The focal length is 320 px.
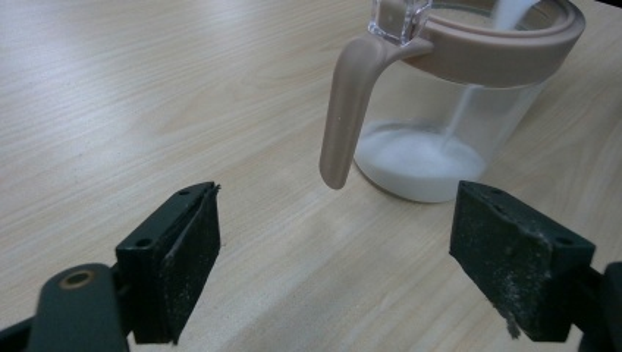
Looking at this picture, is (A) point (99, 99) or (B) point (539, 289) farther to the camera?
(A) point (99, 99)

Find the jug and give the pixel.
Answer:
(446, 123)

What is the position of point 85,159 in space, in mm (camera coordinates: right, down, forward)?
(-134, -10, 187)

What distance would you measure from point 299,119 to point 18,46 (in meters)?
0.25

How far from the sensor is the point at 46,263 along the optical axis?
5.71 inches

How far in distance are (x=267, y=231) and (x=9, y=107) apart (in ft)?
0.66

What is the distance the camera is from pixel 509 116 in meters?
0.14

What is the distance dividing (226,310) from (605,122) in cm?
29.5

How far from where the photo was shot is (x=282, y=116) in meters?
0.22

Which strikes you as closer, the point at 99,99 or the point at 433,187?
the point at 433,187

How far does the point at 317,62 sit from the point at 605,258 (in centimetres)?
23.1

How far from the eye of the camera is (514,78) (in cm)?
11.4

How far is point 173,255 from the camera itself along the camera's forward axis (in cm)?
6.8

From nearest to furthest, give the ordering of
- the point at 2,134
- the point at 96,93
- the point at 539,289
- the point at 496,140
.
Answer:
the point at 539,289 → the point at 496,140 → the point at 2,134 → the point at 96,93

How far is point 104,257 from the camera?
5.83 inches

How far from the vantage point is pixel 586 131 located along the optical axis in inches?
9.07

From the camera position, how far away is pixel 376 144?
0.17 metres

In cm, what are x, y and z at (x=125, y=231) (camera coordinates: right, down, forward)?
(-9.2, 2.7, 15.8)
